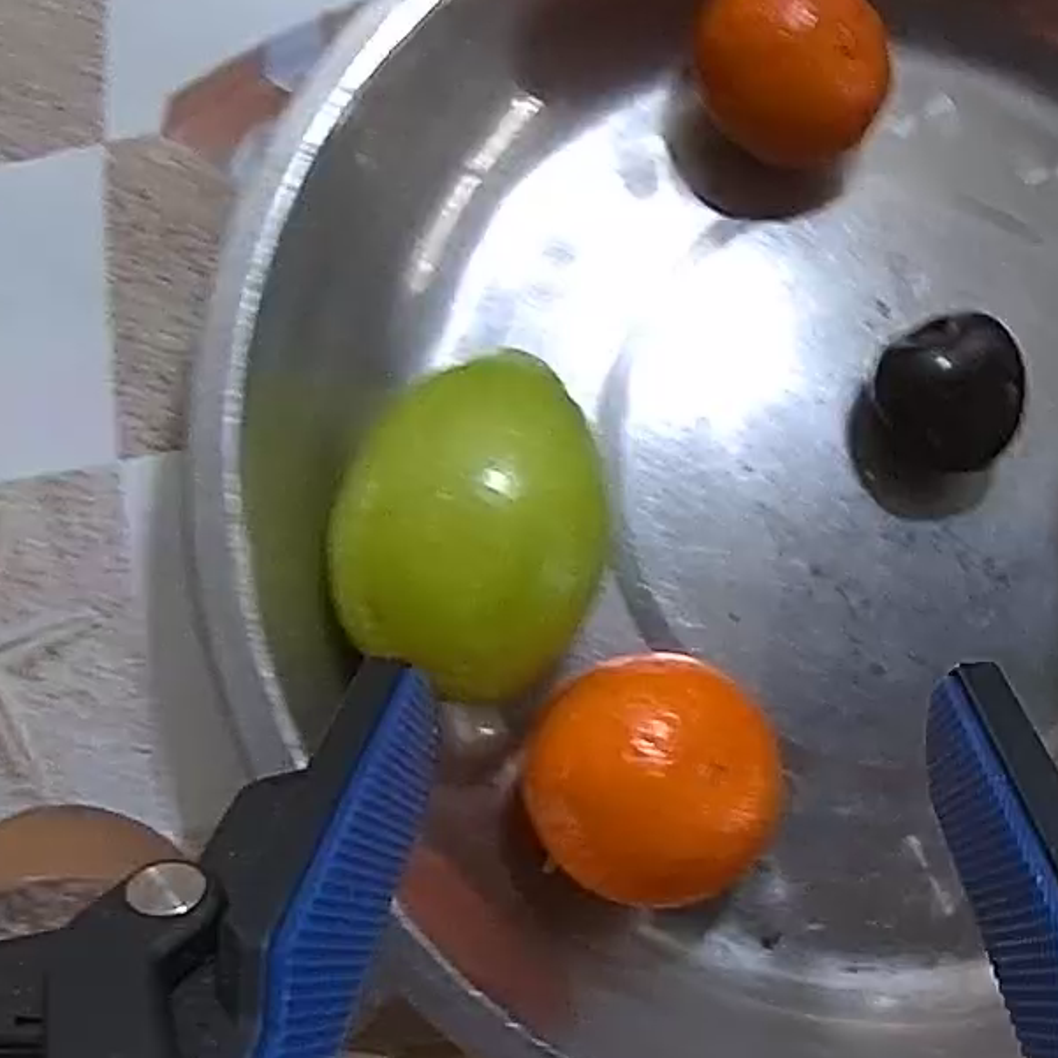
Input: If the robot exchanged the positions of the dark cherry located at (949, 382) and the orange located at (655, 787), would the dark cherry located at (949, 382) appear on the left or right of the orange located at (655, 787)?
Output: left
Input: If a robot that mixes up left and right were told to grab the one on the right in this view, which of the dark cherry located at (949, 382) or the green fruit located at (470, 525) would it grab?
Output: the green fruit
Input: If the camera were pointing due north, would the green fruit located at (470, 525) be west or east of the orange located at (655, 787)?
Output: west
